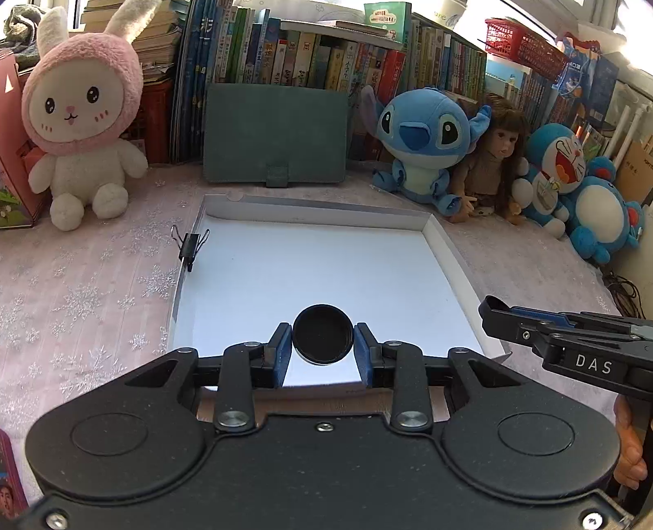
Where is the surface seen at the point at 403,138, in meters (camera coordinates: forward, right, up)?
(0.414, 0.115, 0.173)

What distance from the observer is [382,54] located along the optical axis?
43.5 centimetres

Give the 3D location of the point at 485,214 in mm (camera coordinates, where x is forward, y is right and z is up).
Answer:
(520, 307, 80)

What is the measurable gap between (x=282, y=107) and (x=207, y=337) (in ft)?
1.117

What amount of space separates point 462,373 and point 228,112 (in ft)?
1.417

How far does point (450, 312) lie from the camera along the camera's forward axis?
32.1cm

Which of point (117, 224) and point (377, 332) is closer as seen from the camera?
point (377, 332)

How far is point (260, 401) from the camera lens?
0.695 ft

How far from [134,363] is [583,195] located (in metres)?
0.877

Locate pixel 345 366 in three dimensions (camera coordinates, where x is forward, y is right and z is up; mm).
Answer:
(250, 18, -94)

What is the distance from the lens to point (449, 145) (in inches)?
15.78

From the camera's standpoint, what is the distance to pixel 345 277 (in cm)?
32.9

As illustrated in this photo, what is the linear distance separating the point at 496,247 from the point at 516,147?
7.93 inches

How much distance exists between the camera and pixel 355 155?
537 millimetres

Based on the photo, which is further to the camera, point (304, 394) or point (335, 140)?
point (335, 140)

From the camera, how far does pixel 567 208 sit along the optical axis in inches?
21.88

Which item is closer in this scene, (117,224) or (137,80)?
(137,80)

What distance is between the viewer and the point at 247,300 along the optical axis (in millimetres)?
279

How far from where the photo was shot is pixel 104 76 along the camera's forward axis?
0.220 meters

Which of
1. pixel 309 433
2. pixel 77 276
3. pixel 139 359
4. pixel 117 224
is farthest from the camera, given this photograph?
pixel 117 224

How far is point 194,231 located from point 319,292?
145 millimetres

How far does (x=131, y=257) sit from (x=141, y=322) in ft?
0.292

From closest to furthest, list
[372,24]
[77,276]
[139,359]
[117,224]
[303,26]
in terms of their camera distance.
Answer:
[139,359] → [77,276] → [117,224] → [303,26] → [372,24]
